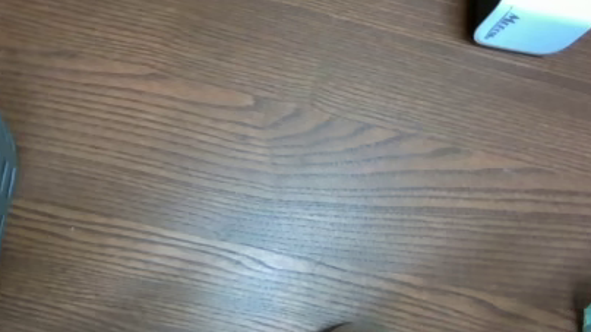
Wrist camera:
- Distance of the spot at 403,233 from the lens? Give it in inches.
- It's 16.0 in away.
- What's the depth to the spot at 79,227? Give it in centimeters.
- Somewhere near 34.0 cm.
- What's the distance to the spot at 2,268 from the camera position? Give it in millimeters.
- It's roughly 320 mm from the lens.
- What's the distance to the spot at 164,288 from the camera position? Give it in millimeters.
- The depth is 347 mm.
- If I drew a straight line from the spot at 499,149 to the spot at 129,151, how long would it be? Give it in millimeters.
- roughly 320 mm
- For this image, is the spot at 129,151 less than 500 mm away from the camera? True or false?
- true
